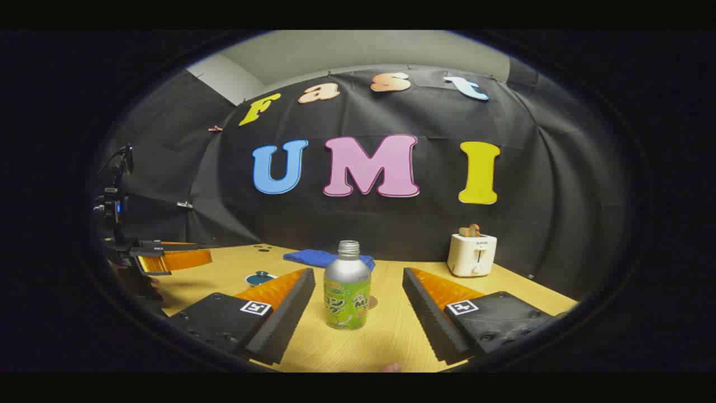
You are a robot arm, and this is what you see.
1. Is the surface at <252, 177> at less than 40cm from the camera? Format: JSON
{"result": false}
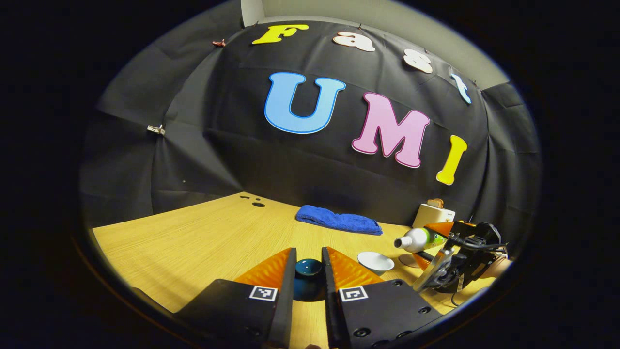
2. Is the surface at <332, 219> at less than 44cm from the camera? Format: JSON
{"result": false}
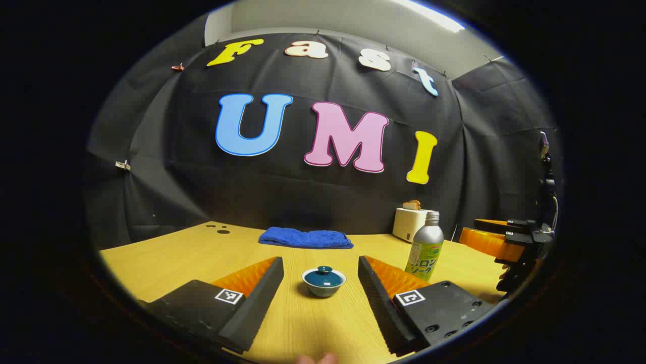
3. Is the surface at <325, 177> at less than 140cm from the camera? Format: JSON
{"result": true}
